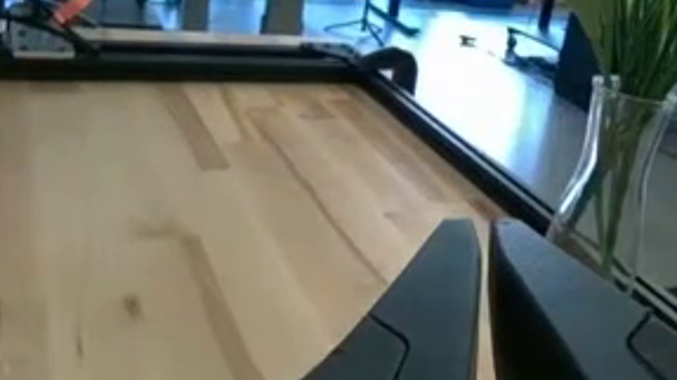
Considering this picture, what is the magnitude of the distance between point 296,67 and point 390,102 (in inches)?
4.35

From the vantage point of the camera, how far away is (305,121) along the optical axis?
69.5cm

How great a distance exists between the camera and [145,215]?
504 millimetres

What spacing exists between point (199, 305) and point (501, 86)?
3526 millimetres

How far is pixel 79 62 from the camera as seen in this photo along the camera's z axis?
0.71 metres

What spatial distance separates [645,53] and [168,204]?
31.6 centimetres

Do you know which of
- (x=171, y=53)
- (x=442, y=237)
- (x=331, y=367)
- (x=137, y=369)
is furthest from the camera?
(x=171, y=53)

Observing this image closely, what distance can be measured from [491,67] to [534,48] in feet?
1.31

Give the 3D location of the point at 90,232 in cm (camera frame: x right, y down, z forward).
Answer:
(-14.5, 2.4, 47.8)

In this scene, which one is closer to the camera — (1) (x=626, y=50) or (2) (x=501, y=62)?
(1) (x=626, y=50)

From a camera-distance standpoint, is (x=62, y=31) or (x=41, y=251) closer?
(x=41, y=251)

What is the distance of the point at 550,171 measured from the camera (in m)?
2.84

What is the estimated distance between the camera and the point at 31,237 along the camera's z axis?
0.47m

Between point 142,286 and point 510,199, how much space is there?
277mm

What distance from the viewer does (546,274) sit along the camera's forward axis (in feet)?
0.28

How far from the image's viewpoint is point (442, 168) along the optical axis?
2.083 ft

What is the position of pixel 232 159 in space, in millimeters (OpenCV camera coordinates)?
(-79, -25, 599)

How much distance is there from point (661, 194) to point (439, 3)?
2798 millimetres

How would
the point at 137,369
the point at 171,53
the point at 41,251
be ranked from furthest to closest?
1. the point at 171,53
2. the point at 41,251
3. the point at 137,369

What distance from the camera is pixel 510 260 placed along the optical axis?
0.09m

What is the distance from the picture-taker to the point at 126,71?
73.2cm

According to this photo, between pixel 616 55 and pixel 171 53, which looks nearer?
pixel 616 55

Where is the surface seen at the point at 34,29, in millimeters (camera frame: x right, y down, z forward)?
(-277, -149, 728)
